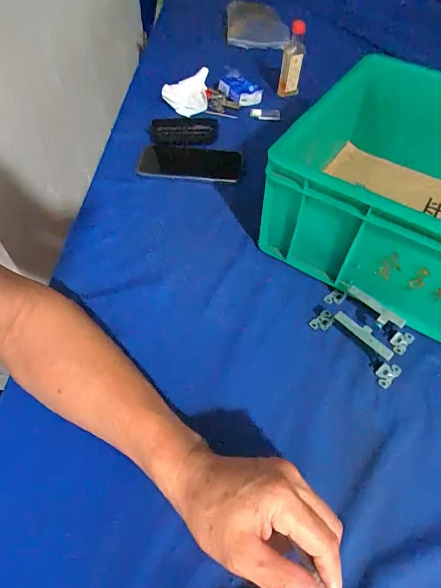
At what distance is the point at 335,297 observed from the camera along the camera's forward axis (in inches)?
17.56

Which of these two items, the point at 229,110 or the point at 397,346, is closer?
the point at 397,346

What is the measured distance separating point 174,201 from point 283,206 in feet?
0.65

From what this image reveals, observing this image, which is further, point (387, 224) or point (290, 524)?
point (387, 224)

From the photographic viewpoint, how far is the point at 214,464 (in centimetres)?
29.1

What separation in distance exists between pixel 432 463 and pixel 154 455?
0.864 ft

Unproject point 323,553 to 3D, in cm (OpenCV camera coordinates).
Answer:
(6.7, 16.9, 24.0)

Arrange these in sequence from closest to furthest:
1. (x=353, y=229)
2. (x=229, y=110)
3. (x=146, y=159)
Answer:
(x=353, y=229)
(x=146, y=159)
(x=229, y=110)

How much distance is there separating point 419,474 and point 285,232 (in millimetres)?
283

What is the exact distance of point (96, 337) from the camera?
0.35 m

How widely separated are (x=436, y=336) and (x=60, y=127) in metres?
0.83

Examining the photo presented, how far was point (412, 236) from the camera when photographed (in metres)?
0.34

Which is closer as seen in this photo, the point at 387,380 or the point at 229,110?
the point at 387,380

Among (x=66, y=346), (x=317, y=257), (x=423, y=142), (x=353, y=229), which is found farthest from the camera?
(x=423, y=142)

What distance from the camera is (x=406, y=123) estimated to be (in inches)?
19.98

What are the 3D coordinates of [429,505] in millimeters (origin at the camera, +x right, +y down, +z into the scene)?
(186, 189, 327)

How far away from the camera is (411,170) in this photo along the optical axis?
1.815 ft

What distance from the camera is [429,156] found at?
1.786ft

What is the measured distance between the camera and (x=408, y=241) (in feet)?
1.15

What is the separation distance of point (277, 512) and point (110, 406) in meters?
0.15

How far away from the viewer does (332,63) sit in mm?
792

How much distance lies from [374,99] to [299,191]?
0.21 meters

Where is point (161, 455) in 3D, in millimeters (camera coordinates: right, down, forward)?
(-47, 127, 289)
